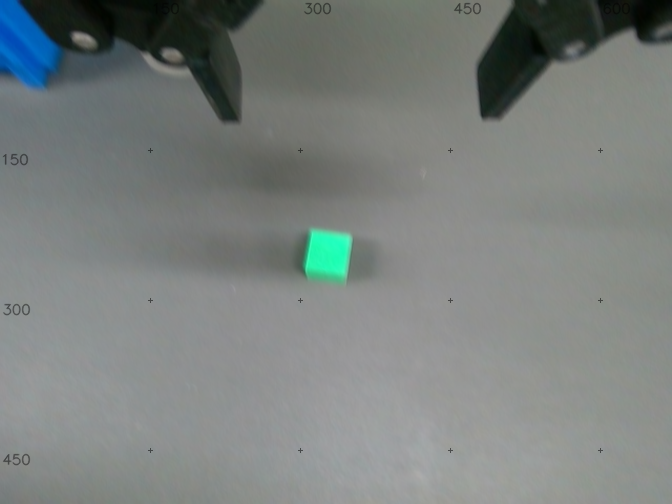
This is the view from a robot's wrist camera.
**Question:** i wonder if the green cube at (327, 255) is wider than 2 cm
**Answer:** yes

